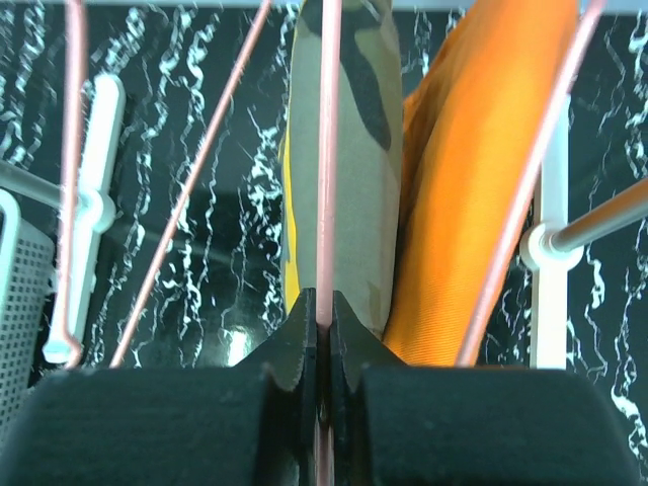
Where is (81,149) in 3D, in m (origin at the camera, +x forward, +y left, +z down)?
(0.536, 0.337, -0.134)

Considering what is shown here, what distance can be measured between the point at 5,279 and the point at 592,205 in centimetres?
64.1

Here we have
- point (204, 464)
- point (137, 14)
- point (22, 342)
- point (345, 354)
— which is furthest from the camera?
point (137, 14)

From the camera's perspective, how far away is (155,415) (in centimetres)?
3.1

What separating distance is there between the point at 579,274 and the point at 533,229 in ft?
0.249

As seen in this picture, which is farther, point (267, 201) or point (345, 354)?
point (267, 201)

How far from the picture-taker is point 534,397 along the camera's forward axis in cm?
3.2

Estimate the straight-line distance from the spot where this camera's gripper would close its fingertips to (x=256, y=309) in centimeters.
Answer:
33.8

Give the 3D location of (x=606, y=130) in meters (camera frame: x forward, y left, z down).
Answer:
(0.464, -0.331, -0.139)

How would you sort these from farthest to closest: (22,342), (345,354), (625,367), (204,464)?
(22,342) > (625,367) > (345,354) > (204,464)

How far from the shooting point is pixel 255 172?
0.504 m

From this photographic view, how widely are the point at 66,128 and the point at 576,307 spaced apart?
690 mm

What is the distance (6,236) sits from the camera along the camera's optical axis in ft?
1.338

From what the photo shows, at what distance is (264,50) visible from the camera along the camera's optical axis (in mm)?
535

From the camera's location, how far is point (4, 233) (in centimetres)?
40.8

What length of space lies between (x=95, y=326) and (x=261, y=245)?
0.761 feet

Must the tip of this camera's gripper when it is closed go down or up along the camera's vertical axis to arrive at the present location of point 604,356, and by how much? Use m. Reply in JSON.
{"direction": "down", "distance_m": 0.098}

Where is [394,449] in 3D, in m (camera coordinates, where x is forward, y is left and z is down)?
(0.030, -0.005, 0.015)

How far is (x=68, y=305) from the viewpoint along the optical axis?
1.563ft

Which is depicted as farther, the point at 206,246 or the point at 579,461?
the point at 206,246

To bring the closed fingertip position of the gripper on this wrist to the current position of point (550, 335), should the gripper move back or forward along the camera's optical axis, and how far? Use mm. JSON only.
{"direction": "forward", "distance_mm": 260}

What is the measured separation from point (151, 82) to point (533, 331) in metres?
0.577

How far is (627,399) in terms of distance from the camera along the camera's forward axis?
41.1cm

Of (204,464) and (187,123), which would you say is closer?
(204,464)

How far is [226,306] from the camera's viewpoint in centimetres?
47.7

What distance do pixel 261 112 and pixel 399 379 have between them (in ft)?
1.732

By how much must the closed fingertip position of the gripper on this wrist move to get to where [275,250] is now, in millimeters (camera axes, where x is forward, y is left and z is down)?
(333, 61, -15)
